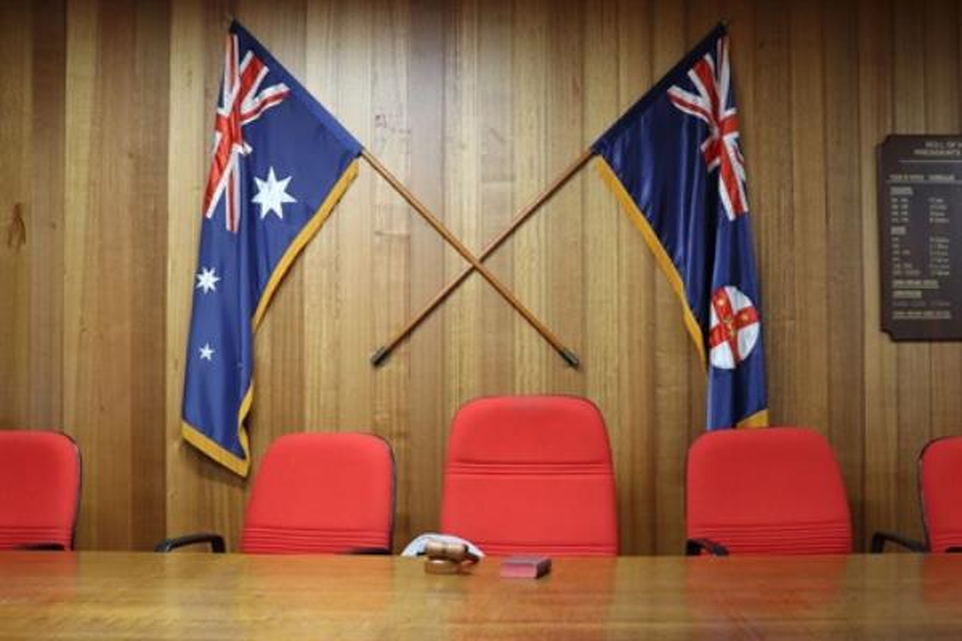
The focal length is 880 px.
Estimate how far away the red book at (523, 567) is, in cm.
198.0
